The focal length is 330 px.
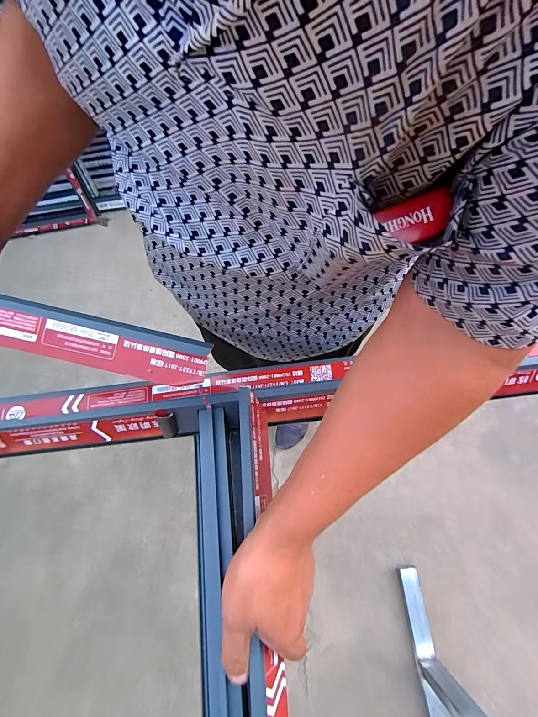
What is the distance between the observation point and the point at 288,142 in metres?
0.161

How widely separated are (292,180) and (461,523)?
130.0 cm

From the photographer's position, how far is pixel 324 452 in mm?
272

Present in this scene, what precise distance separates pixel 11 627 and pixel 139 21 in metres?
1.522

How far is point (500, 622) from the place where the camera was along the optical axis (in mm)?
988

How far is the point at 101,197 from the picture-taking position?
1.697 m

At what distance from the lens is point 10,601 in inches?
41.12

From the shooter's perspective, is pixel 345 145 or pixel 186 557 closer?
pixel 345 145

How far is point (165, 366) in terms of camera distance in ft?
1.050

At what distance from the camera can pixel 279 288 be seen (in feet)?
0.995

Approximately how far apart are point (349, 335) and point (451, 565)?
1050 mm

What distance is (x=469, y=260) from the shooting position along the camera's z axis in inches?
7.39

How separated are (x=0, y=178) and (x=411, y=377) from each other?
416 millimetres

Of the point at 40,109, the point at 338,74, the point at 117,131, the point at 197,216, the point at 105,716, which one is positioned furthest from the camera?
the point at 105,716

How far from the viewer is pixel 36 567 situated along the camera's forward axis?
1085mm

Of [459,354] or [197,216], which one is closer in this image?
[459,354]

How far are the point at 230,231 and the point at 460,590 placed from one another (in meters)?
1.288

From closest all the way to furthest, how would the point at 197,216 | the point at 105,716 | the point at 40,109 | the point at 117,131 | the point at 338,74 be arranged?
the point at 338,74 < the point at 117,131 < the point at 197,216 < the point at 40,109 < the point at 105,716

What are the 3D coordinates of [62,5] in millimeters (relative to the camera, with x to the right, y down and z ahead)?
(-99, -169, 157)

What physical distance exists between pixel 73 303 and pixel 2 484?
782mm

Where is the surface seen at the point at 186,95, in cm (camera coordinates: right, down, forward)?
(-4.1, -13.1, 16.3)

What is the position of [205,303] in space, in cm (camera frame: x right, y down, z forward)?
(-6.7, -5.8, 34.8)
